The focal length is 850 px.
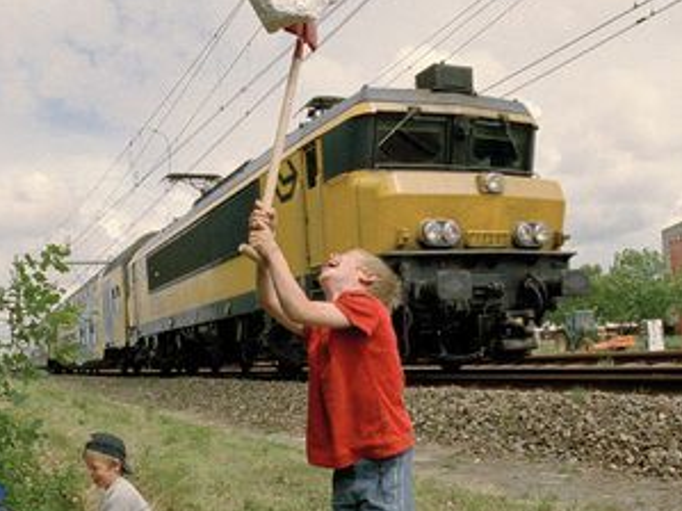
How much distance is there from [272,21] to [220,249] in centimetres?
1295

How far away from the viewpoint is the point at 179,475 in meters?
7.03

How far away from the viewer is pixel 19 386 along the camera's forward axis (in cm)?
571

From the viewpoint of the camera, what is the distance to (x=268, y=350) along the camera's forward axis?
15340 mm

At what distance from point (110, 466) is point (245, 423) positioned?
24.2 feet

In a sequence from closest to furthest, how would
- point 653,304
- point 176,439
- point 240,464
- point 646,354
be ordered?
point 240,464, point 176,439, point 646,354, point 653,304

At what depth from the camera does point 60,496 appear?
608 centimetres

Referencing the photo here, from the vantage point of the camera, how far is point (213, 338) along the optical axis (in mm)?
18167

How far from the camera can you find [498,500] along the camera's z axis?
5.63 metres

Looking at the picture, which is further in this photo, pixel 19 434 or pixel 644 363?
pixel 644 363

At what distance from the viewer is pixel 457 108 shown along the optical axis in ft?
39.2

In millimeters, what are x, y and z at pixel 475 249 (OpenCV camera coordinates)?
(1776, -52, 11498)

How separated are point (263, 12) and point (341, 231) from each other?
7.97 m

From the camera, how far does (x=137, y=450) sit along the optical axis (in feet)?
28.7

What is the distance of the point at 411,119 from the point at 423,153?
476mm

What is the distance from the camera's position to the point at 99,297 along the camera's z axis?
1256 inches

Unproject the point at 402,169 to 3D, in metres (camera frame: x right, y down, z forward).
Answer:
(0.78, -1.08, 11.28)

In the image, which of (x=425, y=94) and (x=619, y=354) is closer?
(x=425, y=94)

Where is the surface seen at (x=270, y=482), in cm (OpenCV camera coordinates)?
(-57, 184, 673)

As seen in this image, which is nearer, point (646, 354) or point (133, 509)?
point (133, 509)

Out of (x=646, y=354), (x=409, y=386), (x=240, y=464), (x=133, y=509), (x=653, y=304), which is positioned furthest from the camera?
(x=653, y=304)

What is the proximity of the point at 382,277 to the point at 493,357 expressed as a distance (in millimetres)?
9417

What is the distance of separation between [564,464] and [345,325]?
15.2 feet
